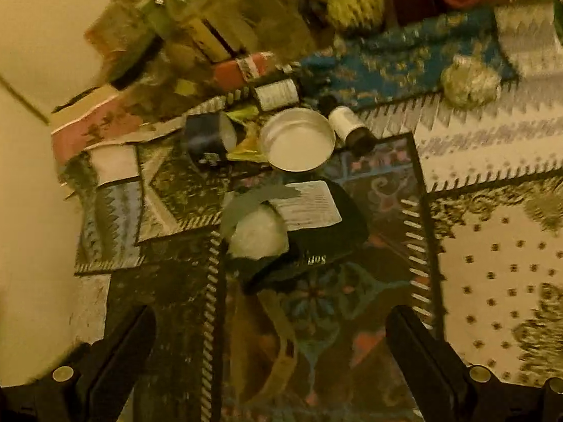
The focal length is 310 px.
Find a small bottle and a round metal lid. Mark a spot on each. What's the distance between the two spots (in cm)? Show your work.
Small bottle: at (351, 127), depth ≈ 26.9 cm
Round metal lid: at (297, 139), depth ≈ 29.6 cm
Difference in the image plane ≈ 4.7 cm
Depth difference = 29.6 - 26.9 = 2.7 cm
Distance = sqrt(difference in the image plane^2 + depth difference^2) = sqrt(4.7^2 + 2.7^2) = 5.4 cm
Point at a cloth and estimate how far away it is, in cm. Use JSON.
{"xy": [328, 297], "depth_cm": 24.8}
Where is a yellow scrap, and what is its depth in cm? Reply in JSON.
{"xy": [244, 156], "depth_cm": 32.9}
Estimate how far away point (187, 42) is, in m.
0.38
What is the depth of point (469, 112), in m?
0.23
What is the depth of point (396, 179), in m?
0.25
